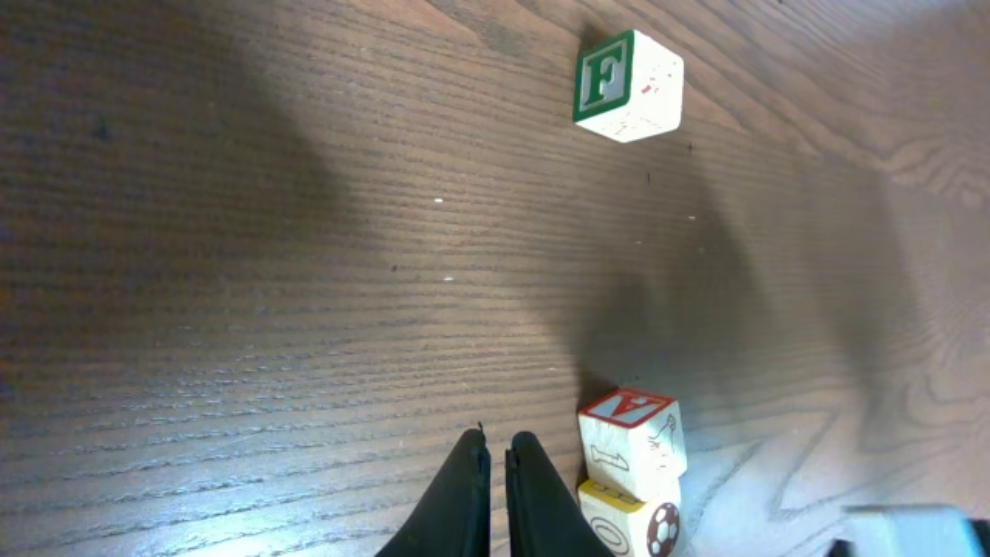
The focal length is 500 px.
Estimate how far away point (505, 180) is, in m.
0.18
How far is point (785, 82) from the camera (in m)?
0.32
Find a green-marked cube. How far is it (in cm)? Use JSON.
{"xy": [630, 71], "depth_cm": 18.2}
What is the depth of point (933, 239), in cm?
51.1
